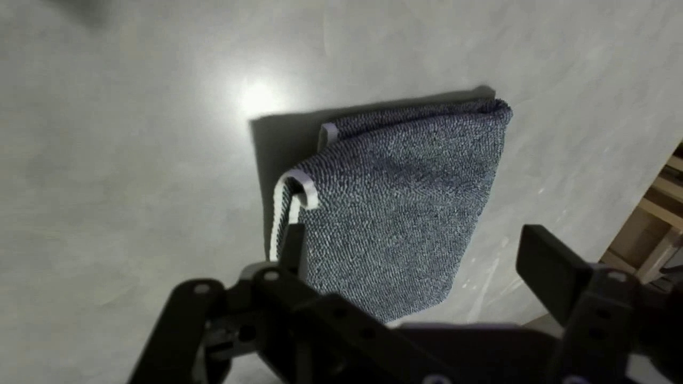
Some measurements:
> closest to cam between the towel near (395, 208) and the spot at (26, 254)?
spot at (26, 254)
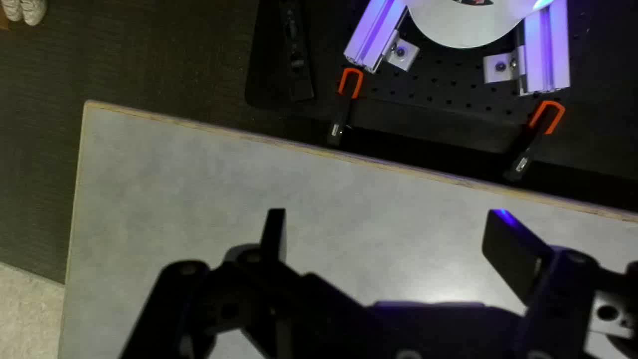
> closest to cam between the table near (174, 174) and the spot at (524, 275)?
spot at (524, 275)
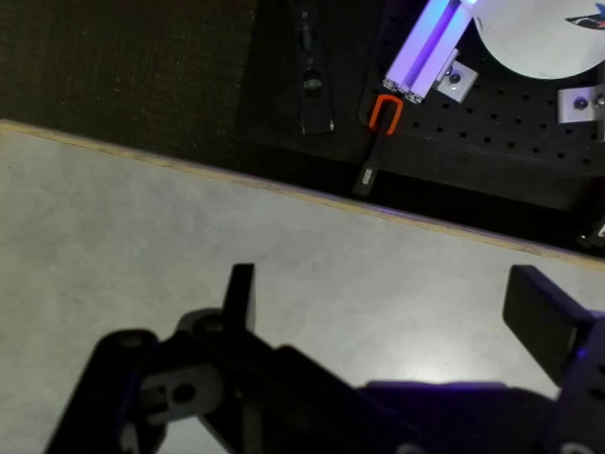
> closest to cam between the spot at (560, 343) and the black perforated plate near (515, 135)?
spot at (560, 343)
